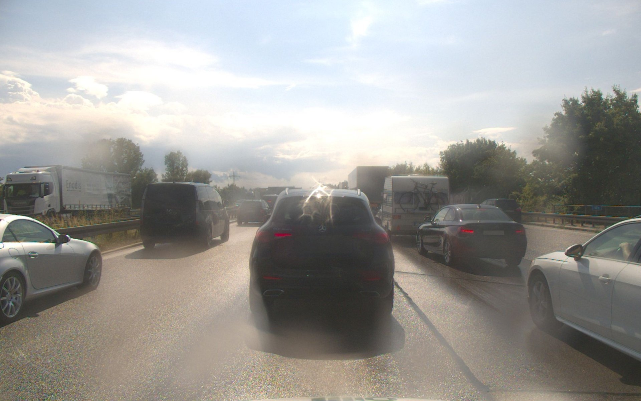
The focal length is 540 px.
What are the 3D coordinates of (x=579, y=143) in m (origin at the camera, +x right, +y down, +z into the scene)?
(17.32, -3.52, 36.78)

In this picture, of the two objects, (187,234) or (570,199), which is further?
(570,199)

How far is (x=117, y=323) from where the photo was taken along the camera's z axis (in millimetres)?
6583

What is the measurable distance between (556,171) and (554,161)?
5539 mm

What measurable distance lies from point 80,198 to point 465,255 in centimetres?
3520

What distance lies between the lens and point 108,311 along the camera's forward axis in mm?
7310

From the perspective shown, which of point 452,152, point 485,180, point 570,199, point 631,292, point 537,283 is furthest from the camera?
point 452,152

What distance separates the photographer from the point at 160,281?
1010cm

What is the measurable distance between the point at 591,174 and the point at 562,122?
4.12 meters

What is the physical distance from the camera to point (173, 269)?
1191 centimetres

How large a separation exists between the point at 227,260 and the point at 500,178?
48.9 m

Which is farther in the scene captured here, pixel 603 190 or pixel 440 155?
pixel 440 155

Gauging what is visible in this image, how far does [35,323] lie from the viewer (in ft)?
21.9

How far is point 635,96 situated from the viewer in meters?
36.7

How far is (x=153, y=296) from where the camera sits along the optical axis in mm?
8548

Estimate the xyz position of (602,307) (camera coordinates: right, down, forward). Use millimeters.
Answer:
(2700, 1021, 5256)

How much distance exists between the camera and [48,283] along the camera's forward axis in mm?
7566

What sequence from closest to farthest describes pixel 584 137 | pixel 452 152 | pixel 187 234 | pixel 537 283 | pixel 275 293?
pixel 275 293 → pixel 537 283 → pixel 187 234 → pixel 584 137 → pixel 452 152

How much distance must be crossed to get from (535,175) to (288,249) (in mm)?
47774

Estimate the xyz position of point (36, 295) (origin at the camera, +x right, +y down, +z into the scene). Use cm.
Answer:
(-384, 124, 717)

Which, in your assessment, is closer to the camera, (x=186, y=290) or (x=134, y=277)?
(x=186, y=290)

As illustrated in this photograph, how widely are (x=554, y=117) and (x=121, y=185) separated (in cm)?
3654

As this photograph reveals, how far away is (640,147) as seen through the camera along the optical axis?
35.7 meters
